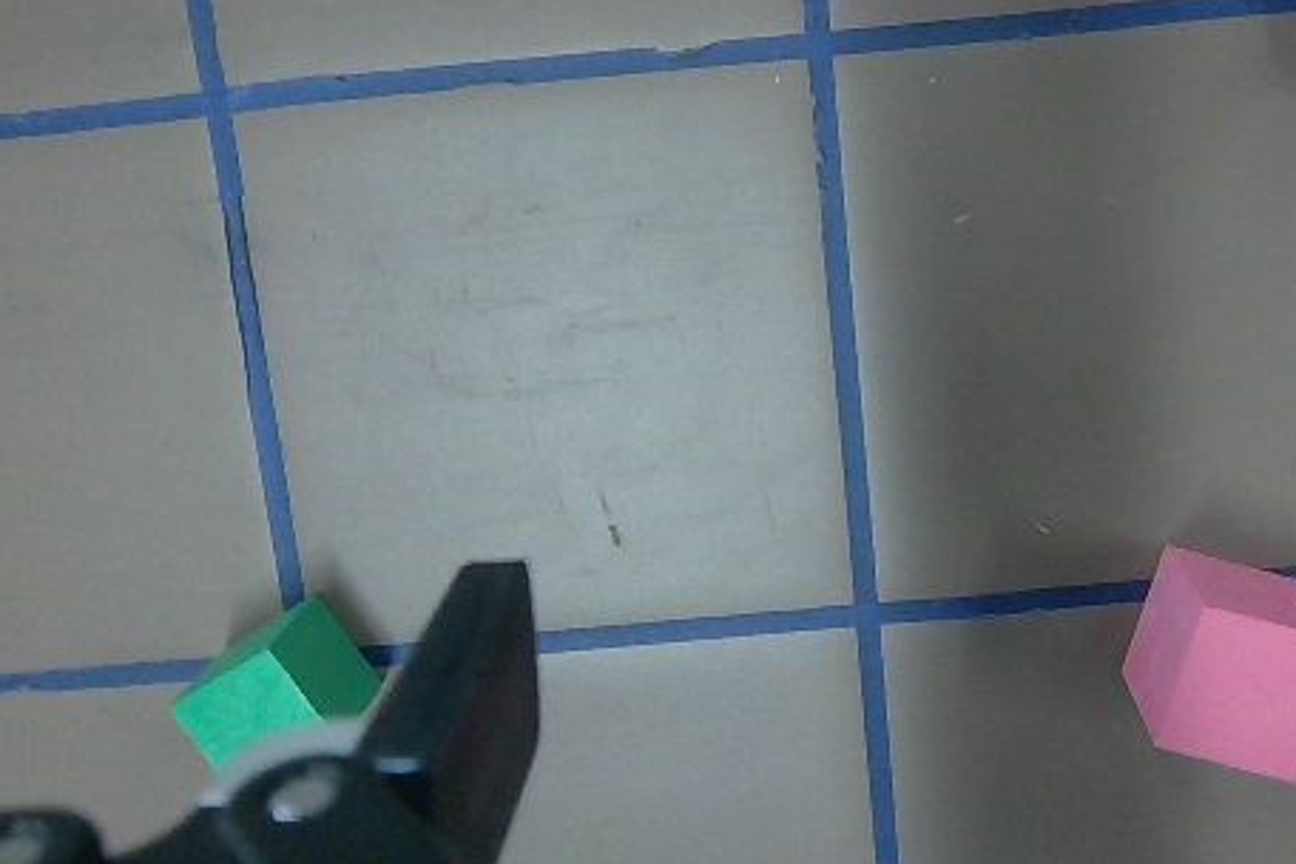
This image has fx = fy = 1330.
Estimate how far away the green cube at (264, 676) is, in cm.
53.5
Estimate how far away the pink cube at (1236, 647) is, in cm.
52.2
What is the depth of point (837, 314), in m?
0.536
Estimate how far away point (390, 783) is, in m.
0.107
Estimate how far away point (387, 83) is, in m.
0.519
